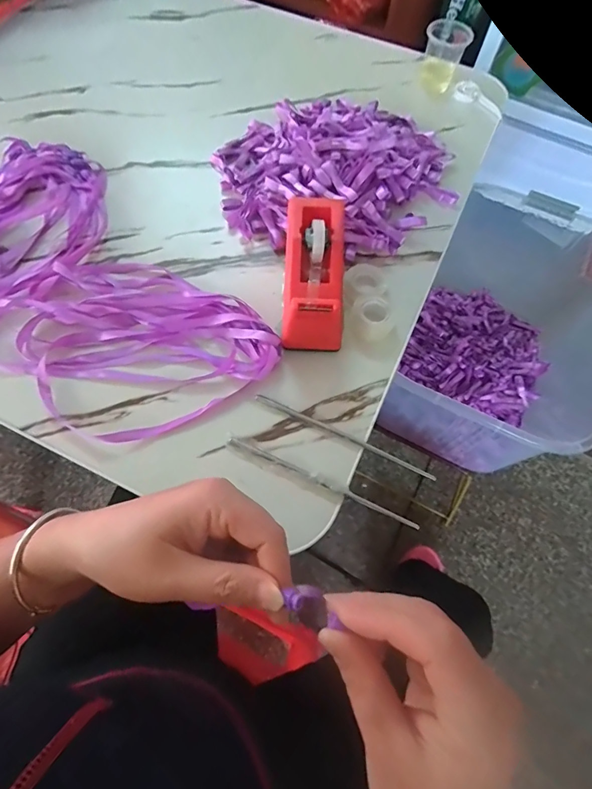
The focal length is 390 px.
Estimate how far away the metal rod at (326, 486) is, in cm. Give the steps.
Endpoints: (228, 440), (419, 528)
Physical span ≈ 18.9 cm
Apparent span = √((419 - 228)² + (528 - 440)²) = 210 px
Distance from the camera = focal length · physical span / apparent span = 390 · 18.9 / 210 = 35.1 cm
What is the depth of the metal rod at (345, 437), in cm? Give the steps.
Endpoints: (254, 397), (435, 479)
Physical span ≈ 19.1 cm
Apparent span = √((435 - 254)² + (479 - 397)²) = 199 px
Distance from the camera = focal length · physical span / apparent span = 390 · 19.1 / 199 = 37.4 cm
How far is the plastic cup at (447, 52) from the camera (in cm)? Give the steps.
Endpoints: (462, 23), (427, 90)
Physical span ≈ 11.3 cm
Apparent span = √((462 - 427)² + (90 - 23)²) = 76 px
Distance from the camera = focal length · physical span / apparent span = 390 · 11.3 / 76 = 58.0 cm
